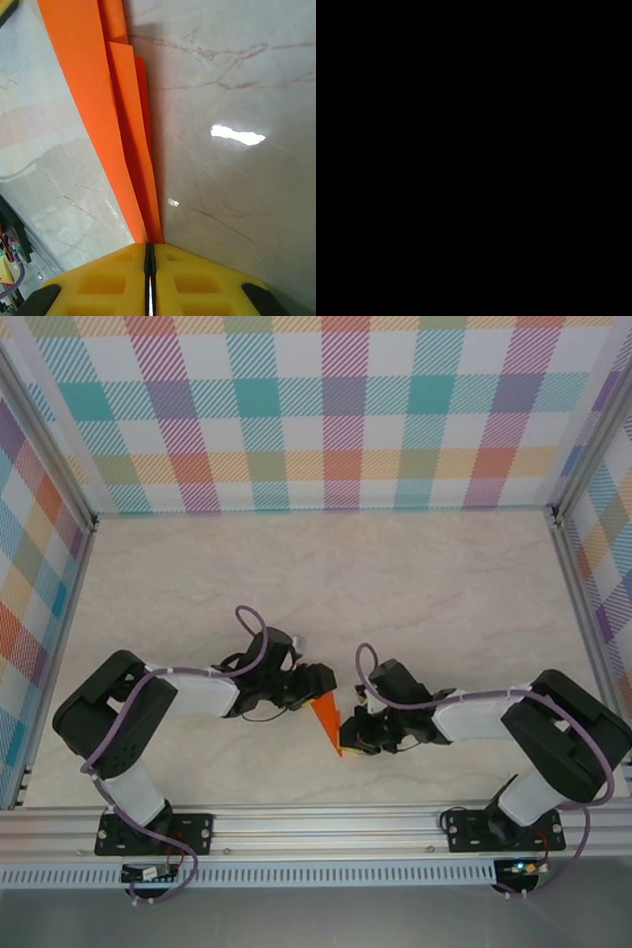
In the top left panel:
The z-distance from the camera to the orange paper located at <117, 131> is 7.5 cm.
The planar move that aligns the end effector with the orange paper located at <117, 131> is 1.0 cm left and 4.6 cm up.
